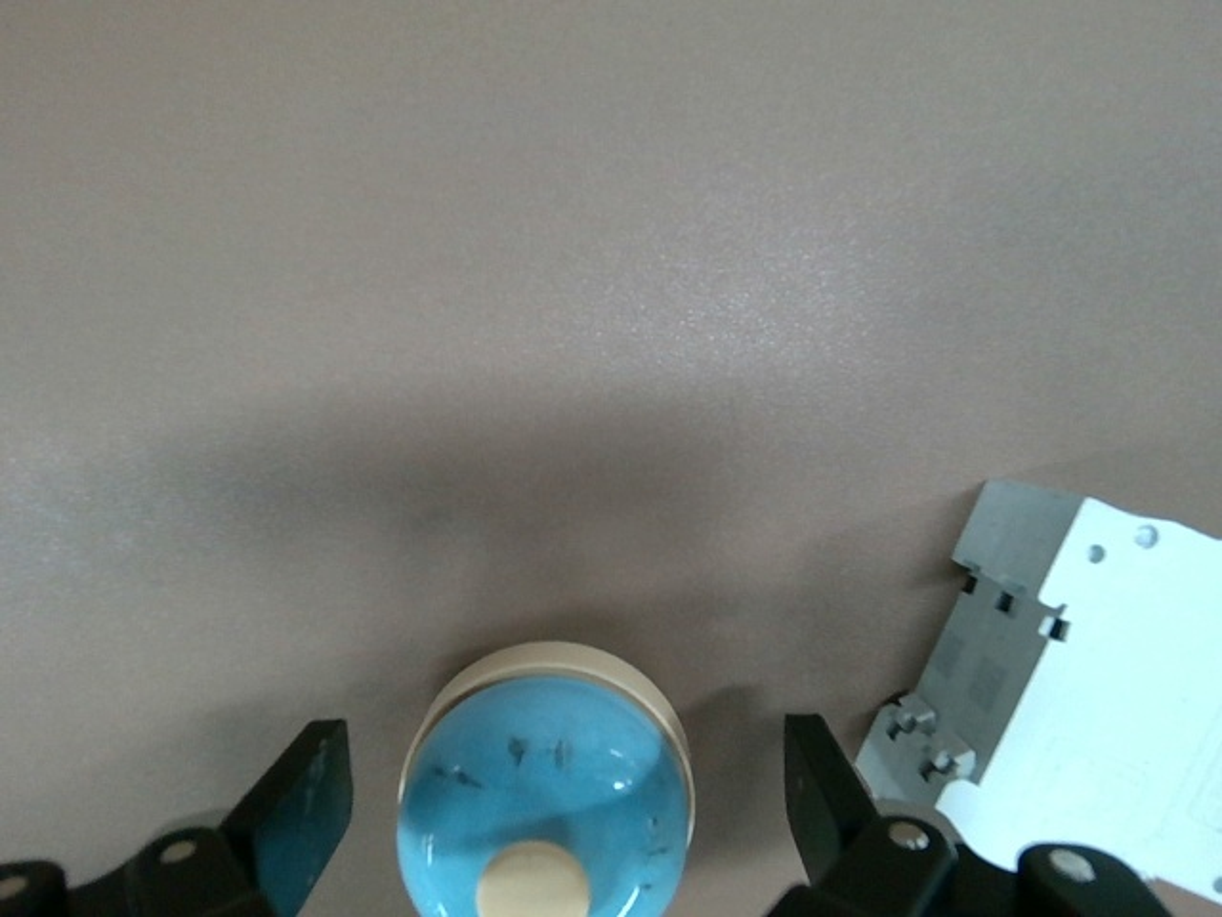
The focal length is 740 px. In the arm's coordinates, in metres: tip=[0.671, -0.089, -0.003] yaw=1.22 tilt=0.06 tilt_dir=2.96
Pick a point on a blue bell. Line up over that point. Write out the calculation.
Blue bell: pixel (547, 784)
Going straight down, the gripper lands at: (566, 730)
Gap right in the picture ≈ -0.002 m
Gap up in the picture ≈ 0.002 m
Picture right, in the arm's axes = (cos(yaw), sin(yaw)) = (cos(1.22), sin(1.22)) = (0.344, 0.939)
Picture up, in the arm's axes = (-sin(yaw), cos(yaw)) = (-0.939, 0.344)
Move = gap right × picture right + gap up × picture up = -0.002 × (0.344, 0.939) + 0.002 × (-0.939, 0.344) = (-0.003, -0.001) m
New position = tip + move = (0.671, -0.089) + (-0.003, -0.001) = (0.668, -0.090) m
Distance to move = √((-0.003)² + (-0.001)²) = 0.003 m
Already lined up (within 0.02 m)? 0.003 < 0.02, so yes
